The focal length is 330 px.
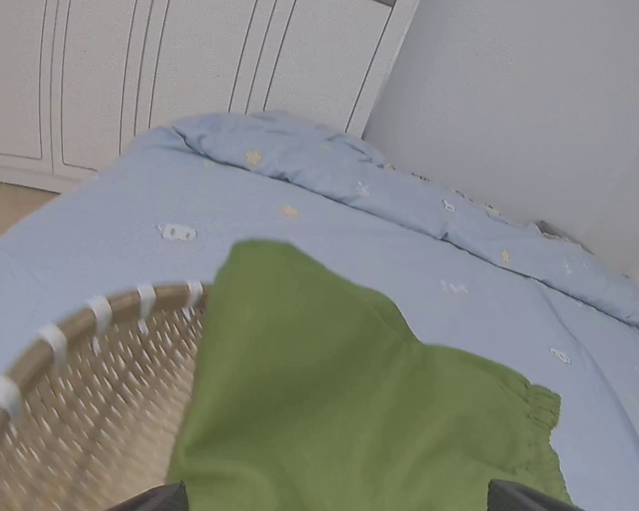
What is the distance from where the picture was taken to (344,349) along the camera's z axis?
174 millimetres

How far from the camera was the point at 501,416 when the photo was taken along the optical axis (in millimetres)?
166

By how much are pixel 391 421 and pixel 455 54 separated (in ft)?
5.593

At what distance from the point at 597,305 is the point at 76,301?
115.8cm

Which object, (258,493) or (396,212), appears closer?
(258,493)

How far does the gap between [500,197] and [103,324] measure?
1.943 meters

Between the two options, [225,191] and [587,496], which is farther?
[225,191]

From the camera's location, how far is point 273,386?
144 mm

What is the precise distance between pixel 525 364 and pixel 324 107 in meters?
0.978

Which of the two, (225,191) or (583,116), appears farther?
(583,116)

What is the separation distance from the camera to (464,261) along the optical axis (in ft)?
2.055

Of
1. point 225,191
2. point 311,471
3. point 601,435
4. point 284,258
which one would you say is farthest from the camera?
point 225,191

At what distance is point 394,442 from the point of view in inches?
6.22

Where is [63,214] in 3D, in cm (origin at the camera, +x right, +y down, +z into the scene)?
(-33.0, -6.7, 36.4)

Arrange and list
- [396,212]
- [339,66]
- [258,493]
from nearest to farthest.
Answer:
[258,493] < [396,212] < [339,66]

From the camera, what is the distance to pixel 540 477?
5.54 inches

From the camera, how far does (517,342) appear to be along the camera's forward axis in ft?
1.430

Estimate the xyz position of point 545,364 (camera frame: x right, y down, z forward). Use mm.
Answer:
(346, 152, 410)

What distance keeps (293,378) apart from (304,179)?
0.553 m

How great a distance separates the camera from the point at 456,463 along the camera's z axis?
0.149 metres

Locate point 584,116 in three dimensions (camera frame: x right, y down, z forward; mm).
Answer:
(1389, -819, 1408)

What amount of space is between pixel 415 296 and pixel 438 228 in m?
0.287

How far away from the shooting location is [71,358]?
0.374 ft
